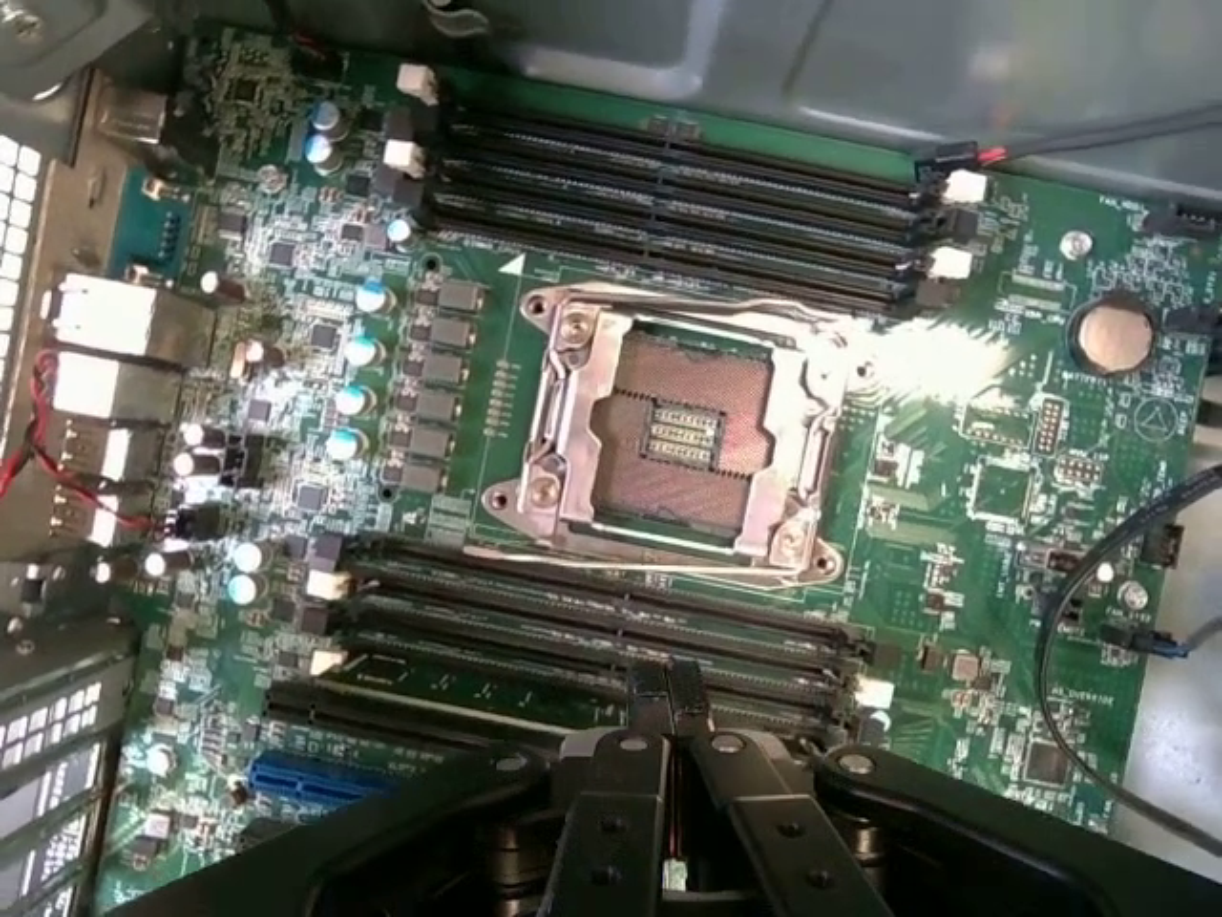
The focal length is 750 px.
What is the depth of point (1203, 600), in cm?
20.8
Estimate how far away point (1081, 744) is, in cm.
21.0
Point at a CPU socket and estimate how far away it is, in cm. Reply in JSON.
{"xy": [676, 457], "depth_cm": 21.0}
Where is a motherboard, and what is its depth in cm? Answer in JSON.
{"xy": [575, 383], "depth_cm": 20.3}
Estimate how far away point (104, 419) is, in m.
0.189
